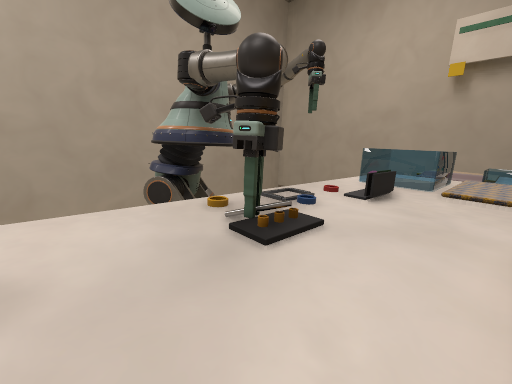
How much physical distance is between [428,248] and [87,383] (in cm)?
38.0

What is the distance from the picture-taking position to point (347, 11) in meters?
3.491

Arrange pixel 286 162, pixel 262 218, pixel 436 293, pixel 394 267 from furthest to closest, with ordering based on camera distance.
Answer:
pixel 286 162
pixel 262 218
pixel 394 267
pixel 436 293

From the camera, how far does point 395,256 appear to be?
0.298 m

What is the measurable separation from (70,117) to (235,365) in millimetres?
3096

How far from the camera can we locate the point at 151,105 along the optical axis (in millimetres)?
2958

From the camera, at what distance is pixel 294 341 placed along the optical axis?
16.2cm

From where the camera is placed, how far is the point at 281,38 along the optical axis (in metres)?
4.225

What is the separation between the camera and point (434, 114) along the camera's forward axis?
288.1 cm

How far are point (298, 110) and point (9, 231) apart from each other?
4.376 meters

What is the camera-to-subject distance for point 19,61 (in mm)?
2144

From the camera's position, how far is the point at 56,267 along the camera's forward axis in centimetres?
24.0

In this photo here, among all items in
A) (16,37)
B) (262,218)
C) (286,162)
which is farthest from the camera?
(286,162)

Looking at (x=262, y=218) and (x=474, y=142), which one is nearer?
(x=262, y=218)

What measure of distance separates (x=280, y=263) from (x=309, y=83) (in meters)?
0.920

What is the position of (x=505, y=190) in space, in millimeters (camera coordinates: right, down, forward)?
(805, -5, 777)

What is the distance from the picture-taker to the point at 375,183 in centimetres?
60.7

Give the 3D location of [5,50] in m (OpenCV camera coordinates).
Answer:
(-2.159, -1.219, 2.077)

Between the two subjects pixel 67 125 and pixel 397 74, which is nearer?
pixel 67 125

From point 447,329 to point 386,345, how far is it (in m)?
0.057

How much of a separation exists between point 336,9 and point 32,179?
4.447 m

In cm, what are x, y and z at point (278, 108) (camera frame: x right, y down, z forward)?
(3.3, -12.3, 35.4)

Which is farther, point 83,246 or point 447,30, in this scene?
point 447,30
